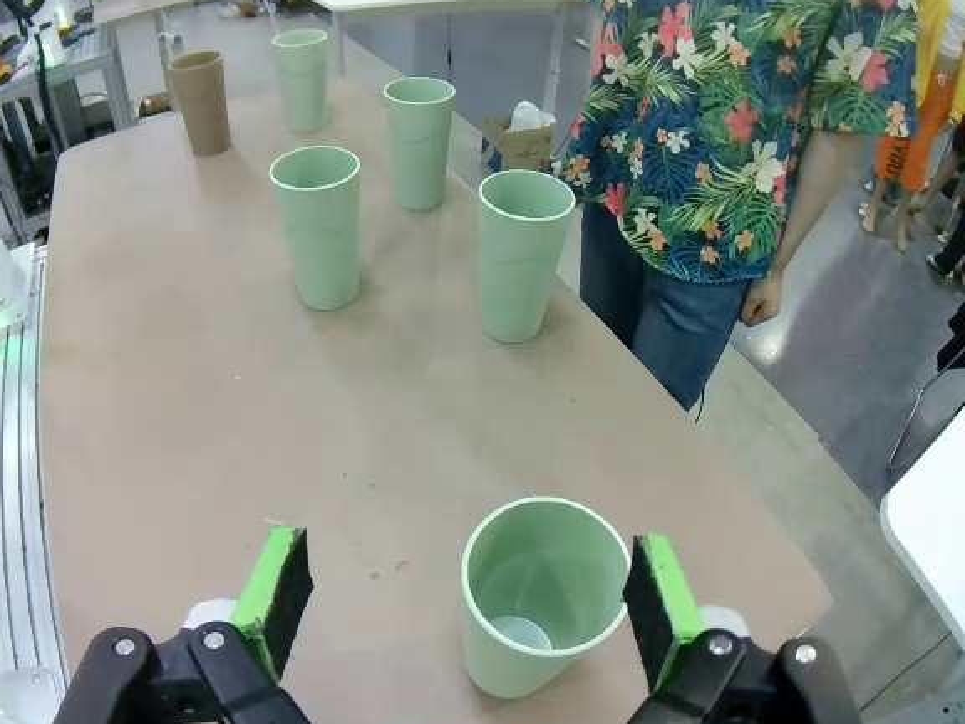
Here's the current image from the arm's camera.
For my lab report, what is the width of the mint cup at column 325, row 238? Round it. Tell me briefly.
To grasp the mint cup at column 325, row 238, the gripper must open about 8 cm.

